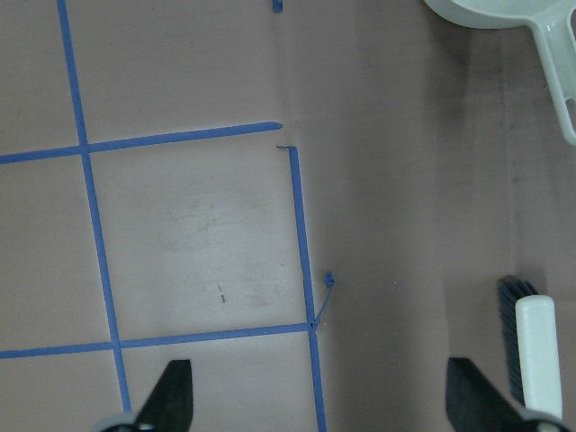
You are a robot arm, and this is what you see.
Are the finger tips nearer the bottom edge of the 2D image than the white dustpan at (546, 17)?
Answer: yes
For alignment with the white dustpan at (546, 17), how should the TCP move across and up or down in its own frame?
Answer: 239 mm right / 226 mm up
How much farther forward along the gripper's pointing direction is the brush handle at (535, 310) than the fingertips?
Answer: 265 mm
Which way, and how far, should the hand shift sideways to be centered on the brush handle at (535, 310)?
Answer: 238 mm right
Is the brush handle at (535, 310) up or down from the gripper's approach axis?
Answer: down
